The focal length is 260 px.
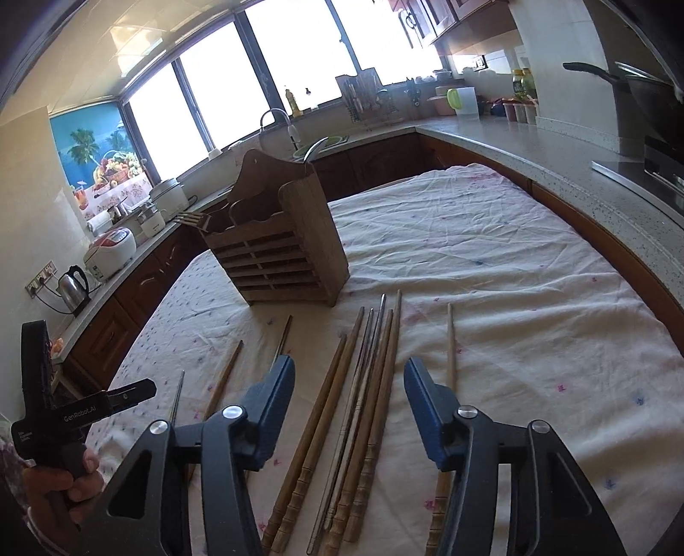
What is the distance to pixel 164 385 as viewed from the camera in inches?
10.68

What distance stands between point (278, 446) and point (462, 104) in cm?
128.7

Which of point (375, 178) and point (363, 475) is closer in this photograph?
point (363, 475)

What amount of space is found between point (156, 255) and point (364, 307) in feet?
4.446

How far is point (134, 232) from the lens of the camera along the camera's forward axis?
4.537 ft

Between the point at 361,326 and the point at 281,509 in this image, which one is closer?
the point at 281,509

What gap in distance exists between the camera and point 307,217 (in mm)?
247

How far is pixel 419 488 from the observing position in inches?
4.84

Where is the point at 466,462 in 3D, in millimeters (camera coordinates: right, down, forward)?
(31, 44, 53)

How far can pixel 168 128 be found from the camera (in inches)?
61.30

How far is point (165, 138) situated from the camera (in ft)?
5.282

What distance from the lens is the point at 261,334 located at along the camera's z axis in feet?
0.953

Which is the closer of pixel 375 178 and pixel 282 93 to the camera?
pixel 375 178

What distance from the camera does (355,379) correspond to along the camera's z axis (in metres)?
0.202

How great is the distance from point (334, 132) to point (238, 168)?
29.78 inches

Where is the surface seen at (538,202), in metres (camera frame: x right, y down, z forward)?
(0.325, -0.157, 0.343)

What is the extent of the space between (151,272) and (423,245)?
52.63 inches

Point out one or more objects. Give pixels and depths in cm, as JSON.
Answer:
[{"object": "holder", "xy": [278, 252], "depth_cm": 26.5}]
